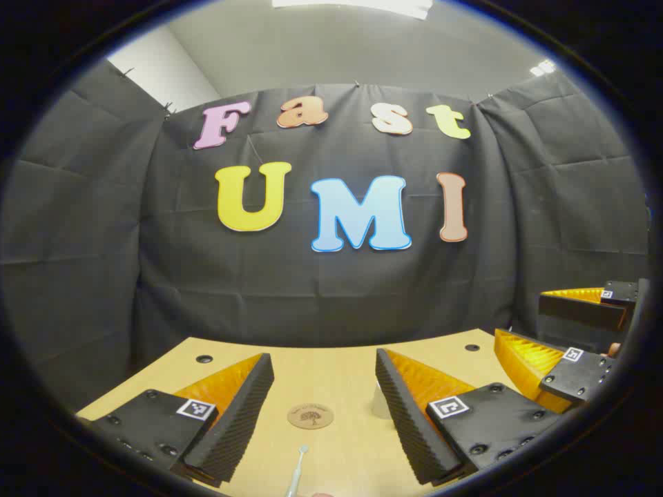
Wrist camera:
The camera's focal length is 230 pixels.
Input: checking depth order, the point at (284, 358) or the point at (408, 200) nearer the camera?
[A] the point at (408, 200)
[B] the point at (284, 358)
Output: [B]
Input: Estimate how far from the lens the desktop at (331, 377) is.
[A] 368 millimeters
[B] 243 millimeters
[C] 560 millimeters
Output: [C]
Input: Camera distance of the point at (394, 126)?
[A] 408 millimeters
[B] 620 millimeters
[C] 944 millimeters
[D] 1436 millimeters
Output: [C]
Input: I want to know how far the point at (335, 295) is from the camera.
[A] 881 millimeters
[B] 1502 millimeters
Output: [A]
